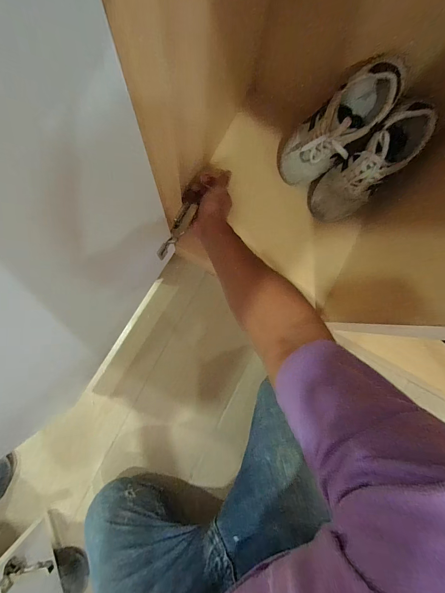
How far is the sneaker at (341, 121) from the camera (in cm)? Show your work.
Edges: (283, 181), (404, 65)
True size parallel to the image plane ≈ 30.7 cm
Size in the image = √((404 - 283)² + (181 - 65)²) = 168 px
Focal length ≈ 280 px
Distance from the camera = focal length × true size / size in the image = 280 × 30.7 / 168 = 51.2 cm
